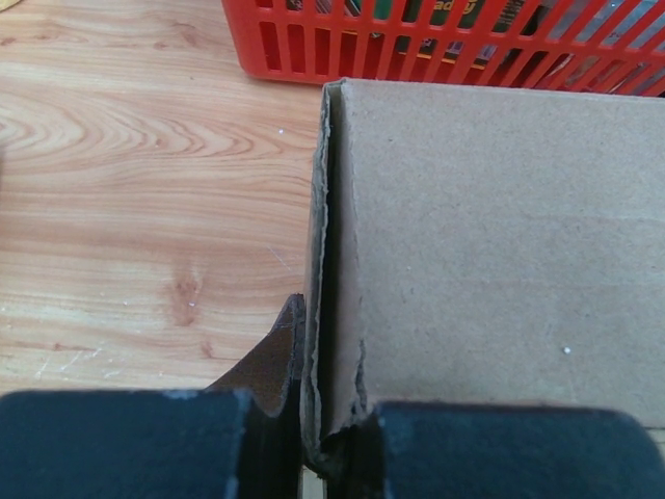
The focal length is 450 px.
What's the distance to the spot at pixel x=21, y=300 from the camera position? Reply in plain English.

About 23.0 cm.

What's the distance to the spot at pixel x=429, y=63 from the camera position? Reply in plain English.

About 25.5 cm.

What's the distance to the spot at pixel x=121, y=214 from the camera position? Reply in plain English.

About 25.1 cm.

